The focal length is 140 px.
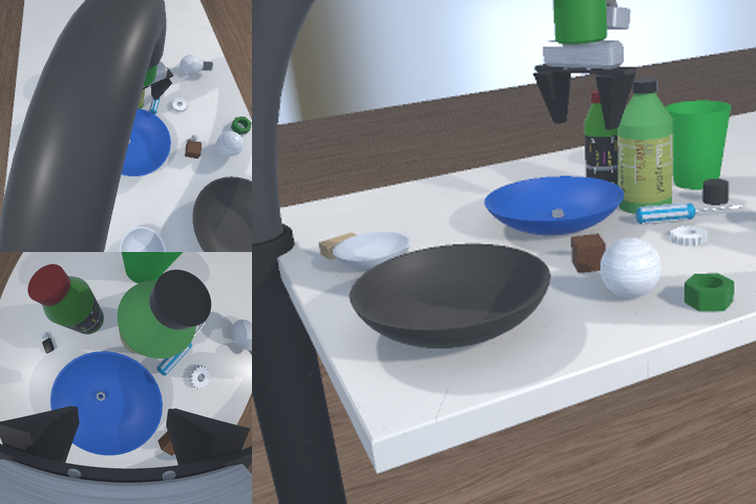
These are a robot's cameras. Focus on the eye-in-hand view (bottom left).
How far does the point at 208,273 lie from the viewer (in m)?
0.19

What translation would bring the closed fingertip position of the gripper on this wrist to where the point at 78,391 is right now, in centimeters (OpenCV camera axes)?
(-7.4, -0.9, 11.0)

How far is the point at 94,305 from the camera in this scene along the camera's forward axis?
0.13 metres

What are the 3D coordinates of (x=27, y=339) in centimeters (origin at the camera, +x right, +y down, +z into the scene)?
(-17.6, -6.9, 20.3)

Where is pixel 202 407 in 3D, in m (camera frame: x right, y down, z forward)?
(0.145, 0.056, 0.237)

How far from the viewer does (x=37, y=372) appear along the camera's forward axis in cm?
21.5

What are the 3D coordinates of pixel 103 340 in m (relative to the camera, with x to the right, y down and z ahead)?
(-0.035, -0.058, 0.209)

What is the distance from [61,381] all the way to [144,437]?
0.506 ft

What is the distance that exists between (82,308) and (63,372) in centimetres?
10.4

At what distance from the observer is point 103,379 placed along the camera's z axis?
0.22 meters

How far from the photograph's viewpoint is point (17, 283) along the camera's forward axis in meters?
0.18

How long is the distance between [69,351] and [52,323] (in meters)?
0.06

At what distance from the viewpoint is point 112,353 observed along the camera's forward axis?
0.18 m

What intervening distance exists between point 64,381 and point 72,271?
19.0cm

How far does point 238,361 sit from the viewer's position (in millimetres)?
221

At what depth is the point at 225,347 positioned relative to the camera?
0.22 meters

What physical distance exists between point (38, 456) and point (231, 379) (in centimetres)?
31.0

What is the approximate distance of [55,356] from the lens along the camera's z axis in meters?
0.21

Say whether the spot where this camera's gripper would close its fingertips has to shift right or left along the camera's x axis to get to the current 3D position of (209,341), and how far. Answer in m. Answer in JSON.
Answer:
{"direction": "right", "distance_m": 0.149}

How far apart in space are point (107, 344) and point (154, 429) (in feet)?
0.49
